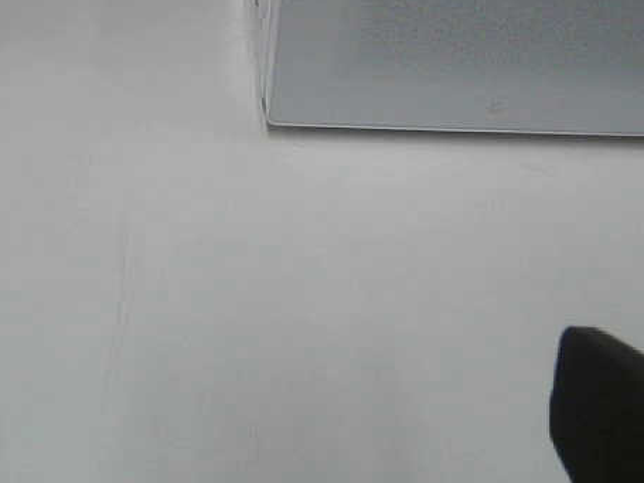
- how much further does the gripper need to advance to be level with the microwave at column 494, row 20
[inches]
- 15.4 in
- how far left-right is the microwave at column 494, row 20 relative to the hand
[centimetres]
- Right 15.3 cm
